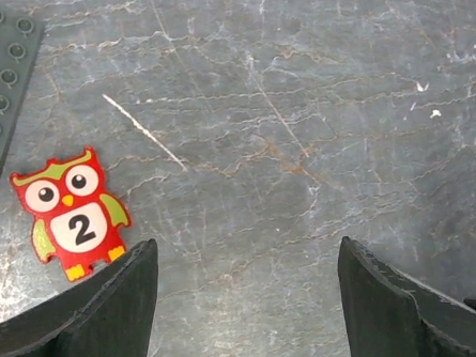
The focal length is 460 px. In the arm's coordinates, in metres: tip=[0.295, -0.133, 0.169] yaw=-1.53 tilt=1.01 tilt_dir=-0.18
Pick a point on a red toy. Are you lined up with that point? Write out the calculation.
Red toy: pixel (79, 214)
Going straight down, the gripper lands at: (170, 247)
Error right in the picture ≈ -0.055 m
Error up in the picture ≈ 0.019 m
Picture right, in the arm's axes = (cos(yaw), sin(yaw)) = (cos(-1.53), sin(-1.53)) = (0.041, -0.999)
Picture up, in the arm's axes = (-sin(yaw), cos(yaw)) = (0.999, 0.041)
Move = error right · picture right + error up · picture up = -0.055 · (0.041, -0.999) + 0.019 · (0.999, 0.041) = (0.017, 0.056) m
Goal = tip + move = (0.295, -0.133) + (0.017, 0.056) = (0.312, -0.077) m
Distance to move = √(0.017² + 0.056²) = 0.059 m
Lined up (within 0.02 m)? 0.059 ≥ 0.02, so no
